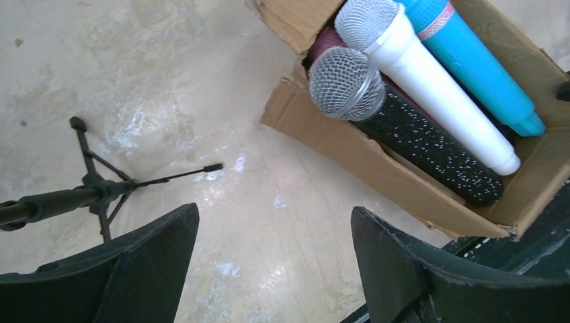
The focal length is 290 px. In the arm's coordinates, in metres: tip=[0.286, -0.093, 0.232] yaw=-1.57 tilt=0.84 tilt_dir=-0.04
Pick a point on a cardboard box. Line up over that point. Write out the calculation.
Cardboard box: pixel (296, 18)
Going straight down, the gripper lands at: (273, 181)
Error right in the image ≈ 0.017 m
Error up in the image ≈ 0.138 m
Image right, in the arm's axes = (cos(yaw), sin(yaw)) = (cos(-1.57), sin(-1.57)) = (0.001, -1.000)
Image up, in the arm's axes = (-sin(yaw), cos(yaw)) = (1.000, 0.001)
Move = error right · image right + error up · image up = 0.017 · (0.001, -1.000) + 0.138 · (1.000, 0.001) = (0.138, -0.017) m
New position = tip + move = (0.286, -0.093) + (0.138, -0.017) = (0.424, -0.110) m
Distance to move = √(0.138² + (-0.017)²) = 0.139 m
Already lined up (within 0.02 m)? 0.139 ≥ 0.02, so no
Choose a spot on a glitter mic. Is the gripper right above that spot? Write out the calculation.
Glitter mic: pixel (353, 97)
Going straight down, the gripper lands at: (273, 181)
Error right in the image ≈ 0.053 m
Error up in the image ≈ 0.068 m
Image right, in the arm's axes = (cos(yaw), sin(yaw)) = (cos(-1.57), sin(-1.57)) = (0.001, -1.000)
Image up, in the arm's axes = (-sin(yaw), cos(yaw)) = (1.000, 0.001)
Move = error right · image right + error up · image up = 0.053 · (0.001, -1.000) + 0.068 · (1.000, 0.001) = (0.068, -0.053) m
New position = tip + move = (0.286, -0.093) + (0.068, -0.053) = (0.354, -0.146) m
Distance to move = √(0.068² + (-0.053)²) = 0.086 m
Lined up (within 0.02 m)? 0.086 ≥ 0.02, so no
